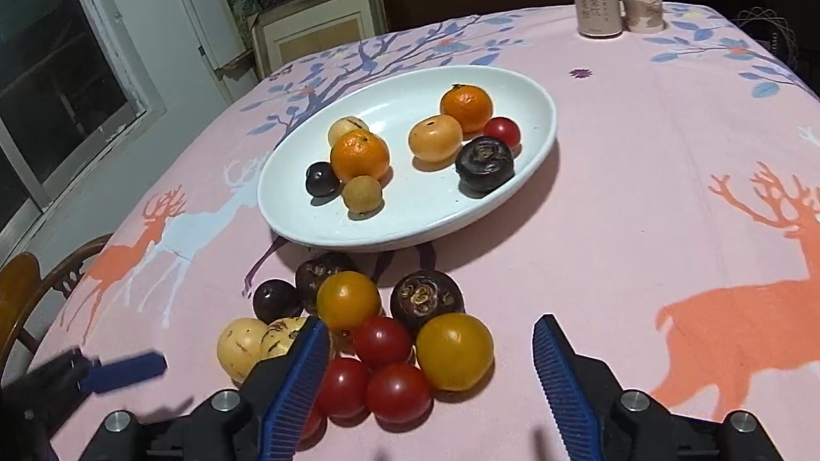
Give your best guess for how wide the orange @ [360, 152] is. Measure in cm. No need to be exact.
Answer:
5
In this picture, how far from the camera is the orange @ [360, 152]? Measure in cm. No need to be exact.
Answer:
30
